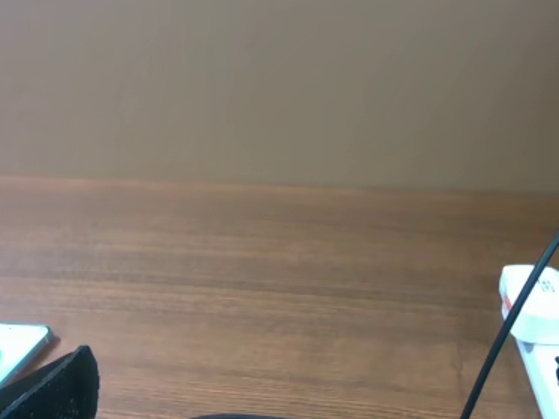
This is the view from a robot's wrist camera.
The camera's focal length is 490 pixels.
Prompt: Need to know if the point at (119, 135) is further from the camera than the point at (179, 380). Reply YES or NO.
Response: YES

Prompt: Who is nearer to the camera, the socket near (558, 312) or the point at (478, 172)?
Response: the socket near (558, 312)

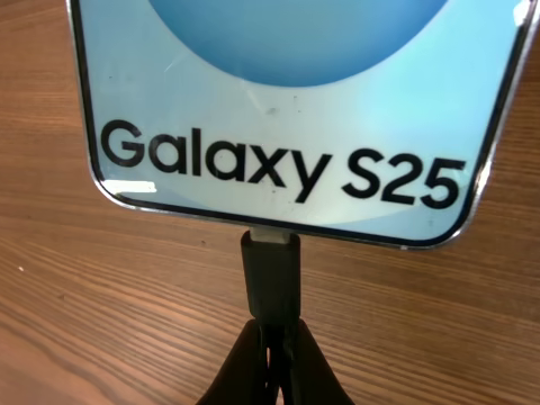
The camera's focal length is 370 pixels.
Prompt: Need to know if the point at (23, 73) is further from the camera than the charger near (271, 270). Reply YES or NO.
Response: YES

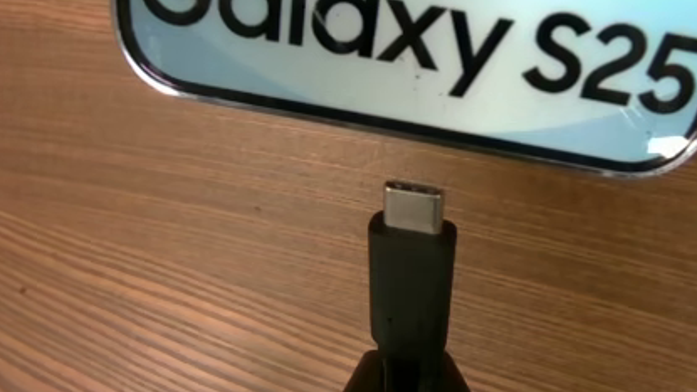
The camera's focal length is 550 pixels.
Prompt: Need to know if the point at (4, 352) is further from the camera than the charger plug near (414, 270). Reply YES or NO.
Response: YES

